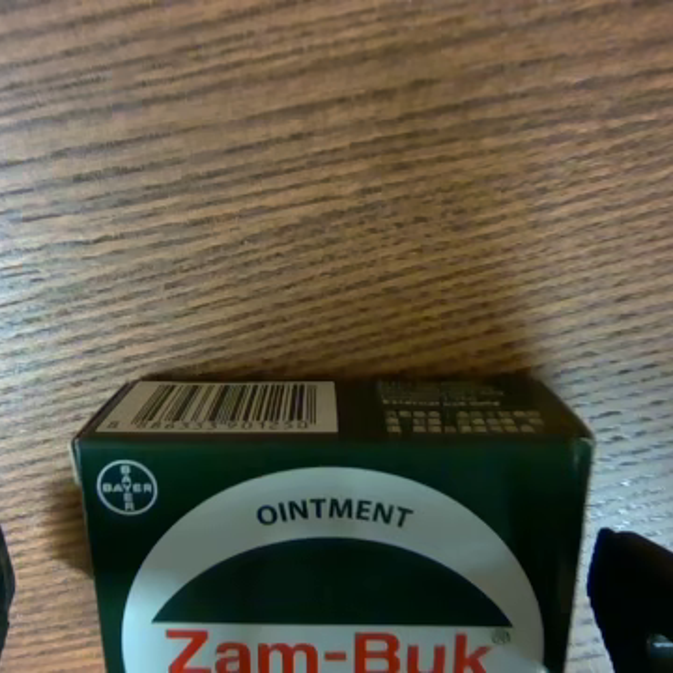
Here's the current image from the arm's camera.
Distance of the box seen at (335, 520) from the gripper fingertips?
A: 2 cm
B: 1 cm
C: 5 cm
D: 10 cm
A
